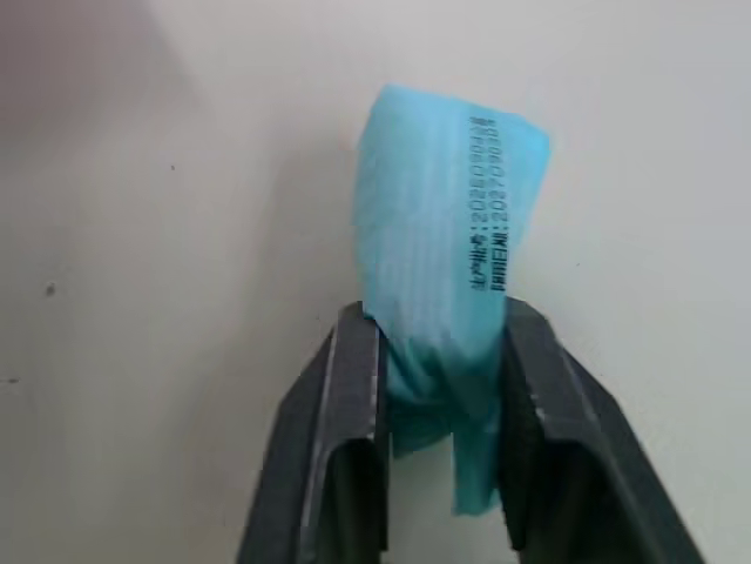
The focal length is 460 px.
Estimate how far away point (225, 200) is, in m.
0.116
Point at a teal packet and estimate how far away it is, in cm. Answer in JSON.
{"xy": [452, 169], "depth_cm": 8.5}
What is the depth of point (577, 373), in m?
0.065
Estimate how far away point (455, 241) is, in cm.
7.8
